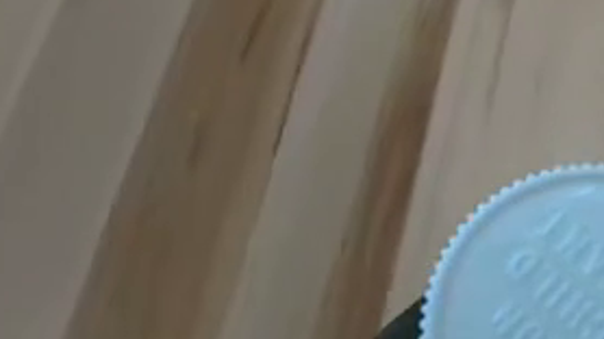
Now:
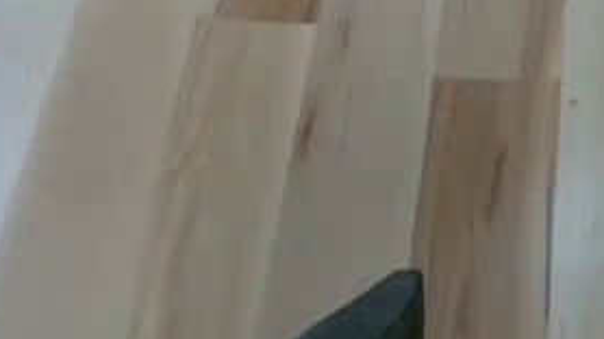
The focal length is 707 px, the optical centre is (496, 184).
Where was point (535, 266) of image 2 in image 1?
[276, 104]
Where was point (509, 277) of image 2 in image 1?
[249, 112]
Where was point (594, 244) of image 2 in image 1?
[338, 90]
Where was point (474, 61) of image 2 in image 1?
out of view
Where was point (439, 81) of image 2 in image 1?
out of view
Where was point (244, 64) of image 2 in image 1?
out of view
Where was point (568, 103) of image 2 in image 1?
out of view
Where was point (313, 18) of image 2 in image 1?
out of view
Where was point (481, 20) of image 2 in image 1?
out of view
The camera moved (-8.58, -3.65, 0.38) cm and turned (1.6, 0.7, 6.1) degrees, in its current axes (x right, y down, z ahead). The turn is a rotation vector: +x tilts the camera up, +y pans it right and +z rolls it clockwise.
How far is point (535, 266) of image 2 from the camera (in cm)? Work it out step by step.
In image 1: (276, 104)
Lens distortion: small
With the camera's turn undone = (276, 104) rotated by (-1.6, -0.7, -6.1) degrees = (261, 148)
Disparity in x = 261 - 535 = -274 px
Pixels from centre = 261 - 496 = -235 px
Depth = (focal length * move right - pixels from centre * move ahead) / disparity = (707 * (-8.58) - (-235) * 0.38) / (-274) = (-6066.06 - (-89.3)) / (-274) = -5976.76 / (-274) = 21.8 cm
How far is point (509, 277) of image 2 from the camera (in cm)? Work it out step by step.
In image 1: (249, 112)
Lens distortion: small
With the camera's turn undone = (249, 112) rotated by (-1.6, -0.7, -6.1) degrees = (235, 159)
Disparity in x = 235 - 509 = -274 px
Pixels from centre = 235 - 496 = -261 px
Depth = (focal length * move right - pixels from centre * move ahead) / disparity = (707 * (-8.58) - (-261) * 0.38) / (-274) = (-6066.06 - (-99.18)) / (-274) = -5966.88 / (-274) = 21.8 cm
